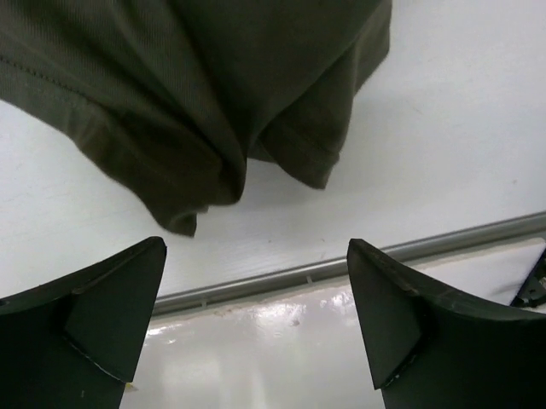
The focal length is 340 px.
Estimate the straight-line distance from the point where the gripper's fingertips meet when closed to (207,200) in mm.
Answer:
40

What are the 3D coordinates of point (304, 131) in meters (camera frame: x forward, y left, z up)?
(0.162, -0.018, 0.037)

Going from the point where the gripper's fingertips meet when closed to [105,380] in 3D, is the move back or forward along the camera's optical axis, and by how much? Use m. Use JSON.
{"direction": "back", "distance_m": 0.052}

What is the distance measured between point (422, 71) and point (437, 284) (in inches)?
4.58

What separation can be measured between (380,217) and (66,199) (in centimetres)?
19.8

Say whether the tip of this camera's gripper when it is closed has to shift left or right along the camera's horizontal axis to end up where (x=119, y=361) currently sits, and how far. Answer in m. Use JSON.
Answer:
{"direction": "left", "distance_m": 0.042}

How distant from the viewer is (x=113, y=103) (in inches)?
5.63

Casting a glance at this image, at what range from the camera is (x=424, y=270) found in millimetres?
277

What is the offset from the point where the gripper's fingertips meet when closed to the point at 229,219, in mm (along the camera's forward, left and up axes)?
(65, 19, 9)

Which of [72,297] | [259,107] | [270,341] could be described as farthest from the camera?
[270,341]

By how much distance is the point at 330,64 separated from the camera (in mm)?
138

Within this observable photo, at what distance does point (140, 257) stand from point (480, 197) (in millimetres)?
224

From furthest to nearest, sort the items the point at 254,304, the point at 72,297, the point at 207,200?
the point at 254,304 > the point at 207,200 > the point at 72,297

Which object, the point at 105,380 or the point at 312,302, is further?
the point at 312,302

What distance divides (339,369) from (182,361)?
18.8 cm

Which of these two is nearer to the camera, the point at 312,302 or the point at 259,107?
the point at 259,107

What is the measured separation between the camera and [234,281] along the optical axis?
0.264 m

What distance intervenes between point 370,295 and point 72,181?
162 mm

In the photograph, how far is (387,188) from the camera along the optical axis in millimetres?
214

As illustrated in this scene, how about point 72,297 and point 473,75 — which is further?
point 473,75

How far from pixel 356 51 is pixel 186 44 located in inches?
2.71

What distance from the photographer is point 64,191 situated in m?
0.184

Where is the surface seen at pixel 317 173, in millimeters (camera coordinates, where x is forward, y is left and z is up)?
(174, -27, 18)

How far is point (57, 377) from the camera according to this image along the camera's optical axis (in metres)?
0.076

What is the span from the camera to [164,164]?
15.9 cm

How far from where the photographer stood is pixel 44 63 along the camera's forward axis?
132mm

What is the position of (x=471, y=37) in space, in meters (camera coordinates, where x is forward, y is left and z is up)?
(0.153, -0.095, 0.079)
